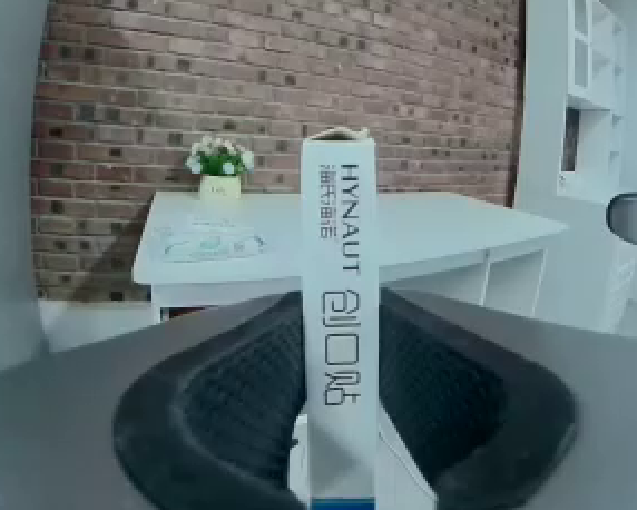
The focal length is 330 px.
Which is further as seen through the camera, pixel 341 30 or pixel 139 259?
pixel 341 30

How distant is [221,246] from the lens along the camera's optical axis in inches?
22.34

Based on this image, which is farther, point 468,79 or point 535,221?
point 468,79

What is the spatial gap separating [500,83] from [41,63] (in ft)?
6.29

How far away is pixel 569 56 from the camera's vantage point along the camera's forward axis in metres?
1.17

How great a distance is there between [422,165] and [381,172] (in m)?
0.21

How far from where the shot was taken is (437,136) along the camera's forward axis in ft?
4.44

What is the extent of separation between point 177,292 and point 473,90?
1.49 metres

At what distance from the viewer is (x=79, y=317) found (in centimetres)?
102.4

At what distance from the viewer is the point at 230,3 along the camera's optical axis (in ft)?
2.66

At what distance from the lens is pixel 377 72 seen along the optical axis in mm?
1114

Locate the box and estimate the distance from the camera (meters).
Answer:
[339,324], 0.110 meters

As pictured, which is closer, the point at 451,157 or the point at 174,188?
the point at 174,188

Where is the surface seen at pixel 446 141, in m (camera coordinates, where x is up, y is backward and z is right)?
(0.484, -1.387, 0.581)

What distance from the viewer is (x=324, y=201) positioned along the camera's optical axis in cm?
10.3

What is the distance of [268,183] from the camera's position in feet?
3.66

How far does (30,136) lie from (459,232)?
1.17 m

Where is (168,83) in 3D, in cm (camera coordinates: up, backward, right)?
(47.8, -85.0, -45.5)
